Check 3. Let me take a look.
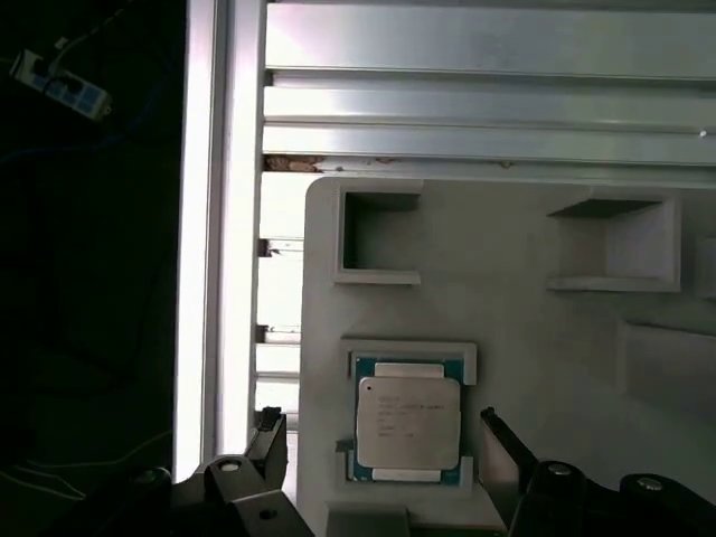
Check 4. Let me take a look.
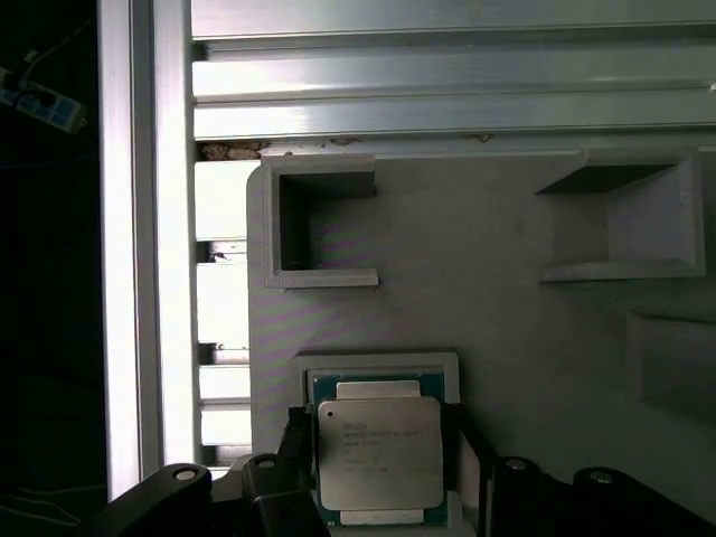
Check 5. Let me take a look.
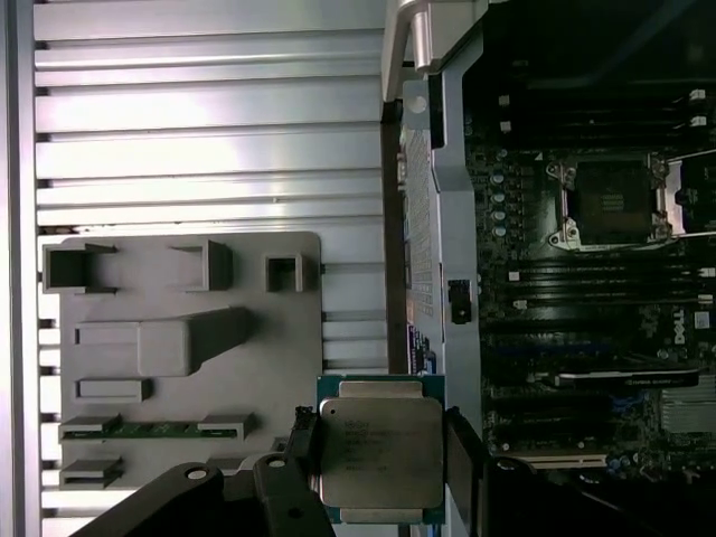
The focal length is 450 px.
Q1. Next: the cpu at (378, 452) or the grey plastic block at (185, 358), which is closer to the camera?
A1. The cpu.

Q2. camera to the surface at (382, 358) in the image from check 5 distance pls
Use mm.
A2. 366 mm.

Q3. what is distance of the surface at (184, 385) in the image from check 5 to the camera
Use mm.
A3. 363 mm.

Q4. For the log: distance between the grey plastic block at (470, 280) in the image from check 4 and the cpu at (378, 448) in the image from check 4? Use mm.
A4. 68 mm.

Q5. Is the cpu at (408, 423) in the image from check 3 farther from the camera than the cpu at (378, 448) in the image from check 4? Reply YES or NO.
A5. YES.

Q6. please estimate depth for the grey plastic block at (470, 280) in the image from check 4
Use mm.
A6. 165 mm.

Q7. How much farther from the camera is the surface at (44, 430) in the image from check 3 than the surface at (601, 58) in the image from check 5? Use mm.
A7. 732 mm.

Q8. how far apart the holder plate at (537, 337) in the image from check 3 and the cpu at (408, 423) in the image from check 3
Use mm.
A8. 69 mm.

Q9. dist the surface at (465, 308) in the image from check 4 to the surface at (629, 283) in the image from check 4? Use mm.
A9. 62 mm.

